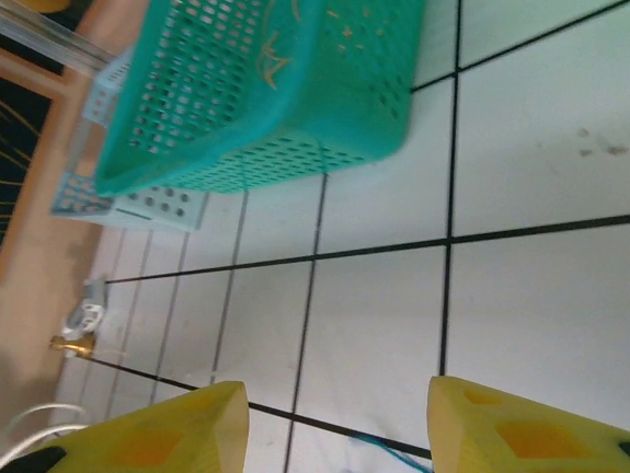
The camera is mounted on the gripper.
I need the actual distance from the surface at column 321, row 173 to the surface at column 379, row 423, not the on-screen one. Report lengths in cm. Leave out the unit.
16.4
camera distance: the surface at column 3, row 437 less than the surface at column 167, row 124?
no
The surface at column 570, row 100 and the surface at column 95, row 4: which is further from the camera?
surface at column 95, row 4
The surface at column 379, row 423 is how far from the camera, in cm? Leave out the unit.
21.4
